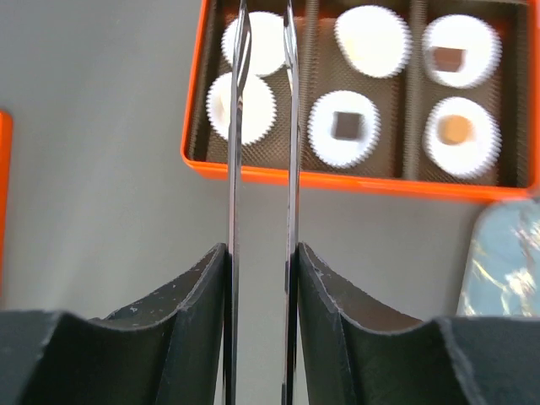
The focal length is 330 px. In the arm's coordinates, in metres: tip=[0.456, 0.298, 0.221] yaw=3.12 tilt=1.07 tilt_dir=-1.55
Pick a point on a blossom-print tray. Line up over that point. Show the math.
Blossom-print tray: at (503, 265)
Spot straight below the gripper: (276, 262)
Gap right in the picture ~ 0.225 m
Gap up in the picture ~ -0.003 m
Picture right, in the arm's axes = (cos(yaw), sin(yaw)) = (cos(3.12), sin(3.12)) = (-1.000, 0.022)
Picture up, in the arm's axes = (-sin(yaw), cos(yaw)) = (-0.022, -1.000)
Move = gap right * picture right + gap up * picture up = 0.225 * (-1.000, 0.022) + (-0.003) * (-0.022, -1.000) = (-0.225, 0.008) m
Goal = tip + move = (0.456, 0.298) + (-0.225, 0.008) = (0.231, 0.306) m
Length of the move = sqrt((-0.225)**2 + 0.008**2) = 0.225 m
Lined up to begin with (within 0.02 m)? 0.225 >= 0.02, so no
